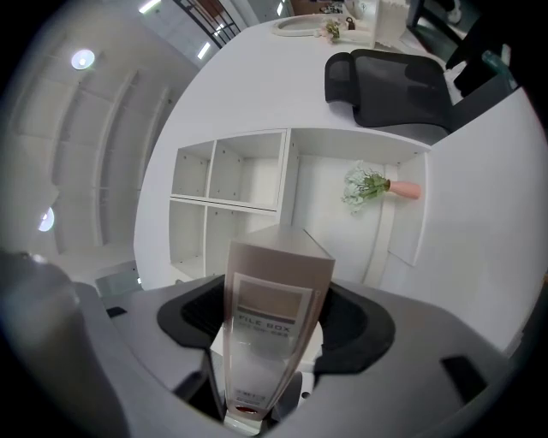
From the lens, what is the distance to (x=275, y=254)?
66mm

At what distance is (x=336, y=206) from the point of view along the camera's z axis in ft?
1.93

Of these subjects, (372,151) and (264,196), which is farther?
(264,196)

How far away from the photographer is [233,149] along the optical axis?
58.7 centimetres

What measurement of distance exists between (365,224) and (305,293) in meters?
0.65

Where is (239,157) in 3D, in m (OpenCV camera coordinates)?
(-0.187, -0.325, 0.665)

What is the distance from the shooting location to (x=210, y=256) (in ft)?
1.89

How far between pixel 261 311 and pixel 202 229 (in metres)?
0.92

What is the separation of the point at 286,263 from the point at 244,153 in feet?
2.29

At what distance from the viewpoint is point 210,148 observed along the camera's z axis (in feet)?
1.91

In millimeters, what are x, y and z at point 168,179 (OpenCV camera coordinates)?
(-1002, -358, 1010)

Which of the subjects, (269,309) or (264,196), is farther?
(264,196)

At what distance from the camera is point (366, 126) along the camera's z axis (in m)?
0.46

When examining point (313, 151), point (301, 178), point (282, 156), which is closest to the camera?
point (282, 156)

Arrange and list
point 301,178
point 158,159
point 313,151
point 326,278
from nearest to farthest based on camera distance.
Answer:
point 326,278, point 313,151, point 301,178, point 158,159

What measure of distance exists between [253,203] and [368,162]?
2.099 feet

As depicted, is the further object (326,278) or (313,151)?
(313,151)

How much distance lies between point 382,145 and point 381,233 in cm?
39.9

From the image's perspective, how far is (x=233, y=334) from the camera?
0.07 metres

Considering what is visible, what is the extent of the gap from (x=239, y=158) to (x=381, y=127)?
74.1cm

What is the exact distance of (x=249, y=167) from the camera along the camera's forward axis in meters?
0.71

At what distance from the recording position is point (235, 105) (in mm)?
730

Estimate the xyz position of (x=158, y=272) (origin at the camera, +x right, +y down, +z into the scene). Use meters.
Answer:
(-1.369, 0.668, 1.176)
